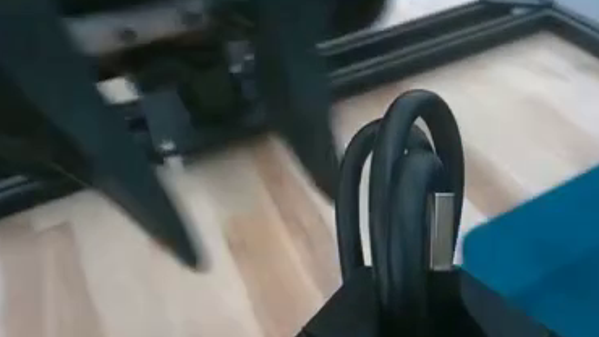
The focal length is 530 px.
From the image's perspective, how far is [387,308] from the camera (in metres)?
0.084

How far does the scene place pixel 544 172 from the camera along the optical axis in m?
0.393

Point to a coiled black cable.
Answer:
(399, 193)

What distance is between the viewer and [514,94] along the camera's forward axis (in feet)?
1.571

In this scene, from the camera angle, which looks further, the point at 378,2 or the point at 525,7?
the point at 525,7

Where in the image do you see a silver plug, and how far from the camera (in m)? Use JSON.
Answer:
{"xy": [442, 232], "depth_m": 0.092}

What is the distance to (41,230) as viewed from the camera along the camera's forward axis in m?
0.440

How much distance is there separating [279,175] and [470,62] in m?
0.242

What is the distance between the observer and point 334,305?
0.084 m

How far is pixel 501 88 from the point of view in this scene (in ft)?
1.605

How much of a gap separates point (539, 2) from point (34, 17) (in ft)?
1.890

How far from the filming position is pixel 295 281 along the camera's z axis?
35.7cm

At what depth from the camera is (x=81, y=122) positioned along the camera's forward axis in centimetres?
13.7

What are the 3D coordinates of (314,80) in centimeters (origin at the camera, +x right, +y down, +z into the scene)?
(0.5, -2.6, 15.5)

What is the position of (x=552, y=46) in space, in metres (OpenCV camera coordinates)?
(0.268, -0.130, 0.534)

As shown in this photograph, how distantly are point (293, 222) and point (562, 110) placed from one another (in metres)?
0.260

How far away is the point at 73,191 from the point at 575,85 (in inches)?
18.17
